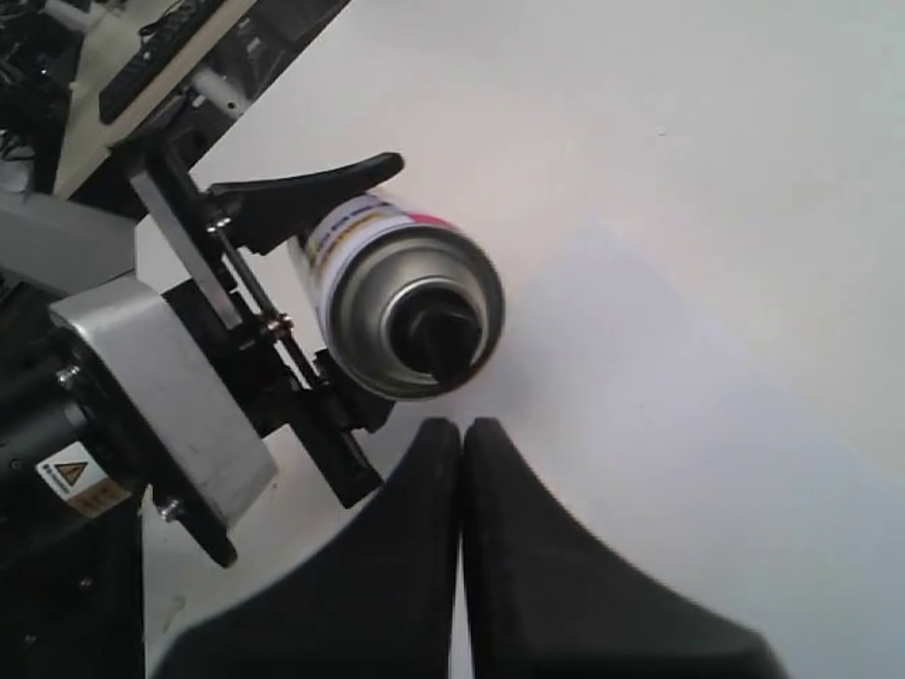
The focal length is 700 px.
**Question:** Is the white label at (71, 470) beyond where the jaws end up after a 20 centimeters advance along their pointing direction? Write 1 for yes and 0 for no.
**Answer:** 0

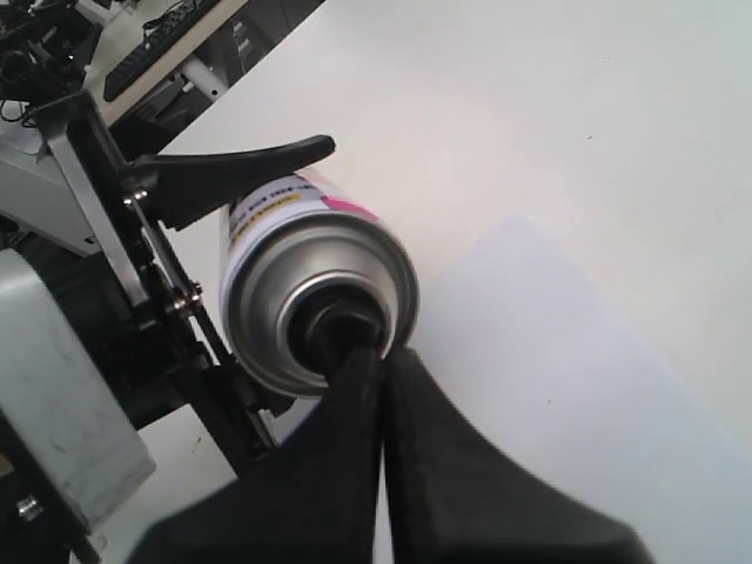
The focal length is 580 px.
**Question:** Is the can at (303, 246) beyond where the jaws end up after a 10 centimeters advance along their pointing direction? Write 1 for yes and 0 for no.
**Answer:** 0

